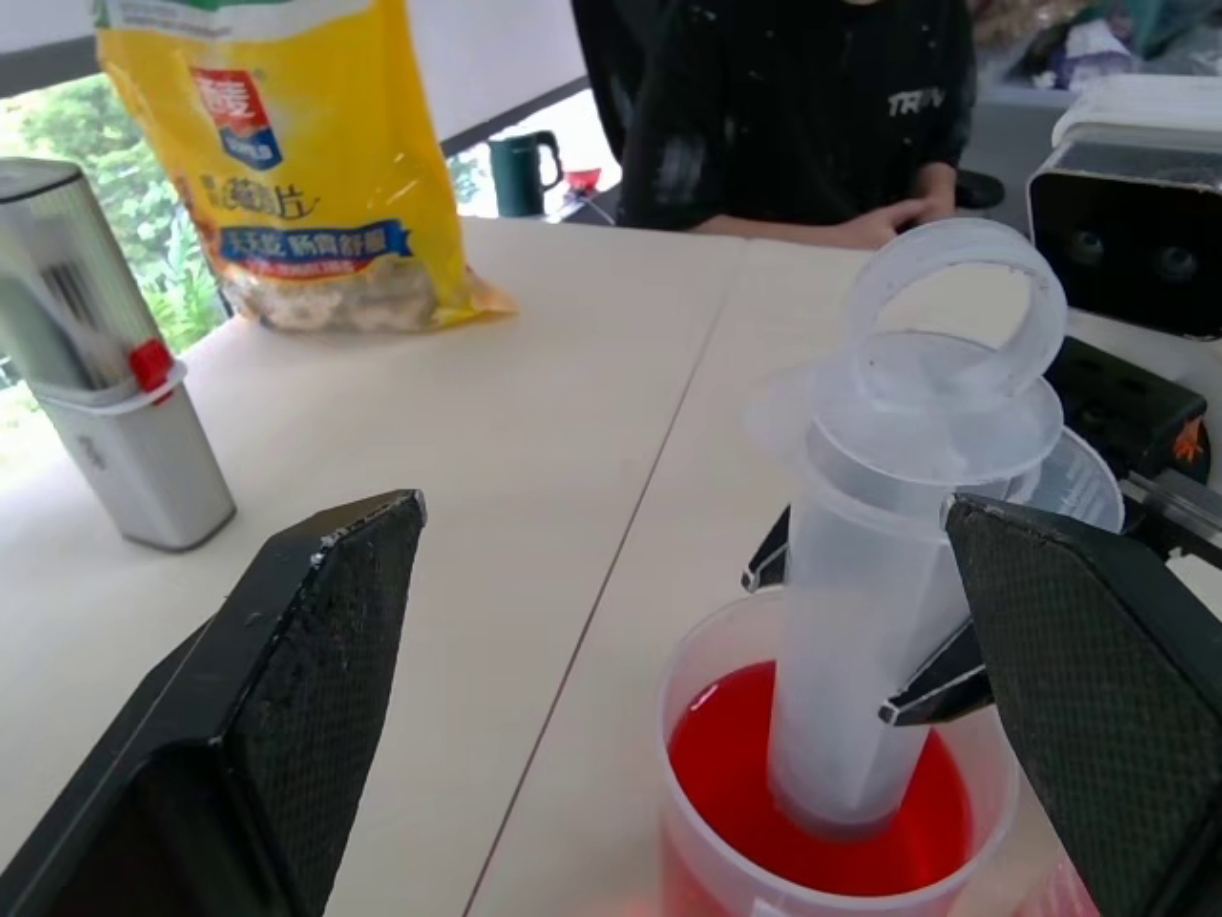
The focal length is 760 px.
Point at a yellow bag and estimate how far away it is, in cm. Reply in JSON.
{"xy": [281, 113], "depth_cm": 43.7}
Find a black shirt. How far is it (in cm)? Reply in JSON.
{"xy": [787, 109], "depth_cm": 84.7}
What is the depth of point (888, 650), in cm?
14.0
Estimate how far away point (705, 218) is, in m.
0.884
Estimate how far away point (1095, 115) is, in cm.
15.1
